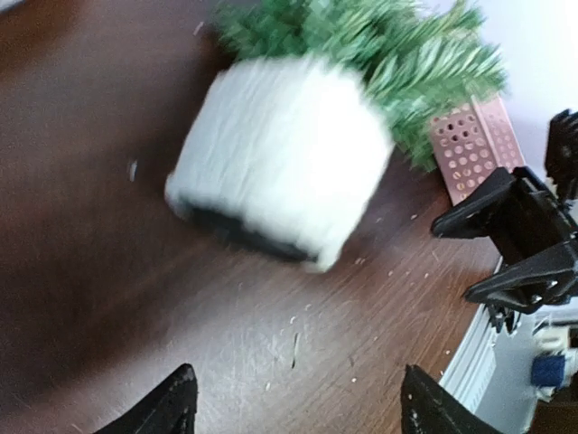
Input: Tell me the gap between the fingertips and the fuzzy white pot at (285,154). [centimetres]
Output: About 8.2 centimetres
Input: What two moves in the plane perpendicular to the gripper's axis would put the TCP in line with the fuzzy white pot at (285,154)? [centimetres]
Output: Left 0.6 centimetres, then up 6.5 centimetres
